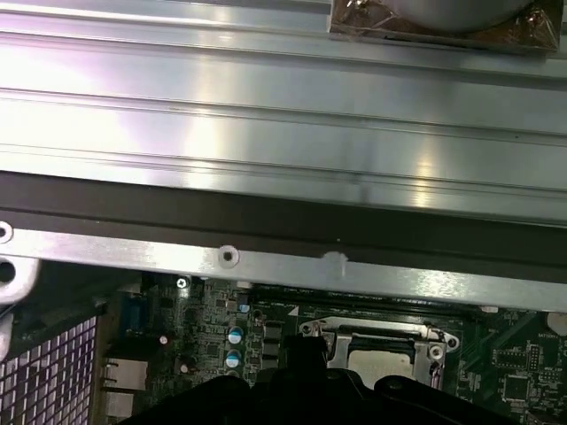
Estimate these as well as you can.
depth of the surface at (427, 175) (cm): 25.7
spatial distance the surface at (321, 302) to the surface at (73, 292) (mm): 147
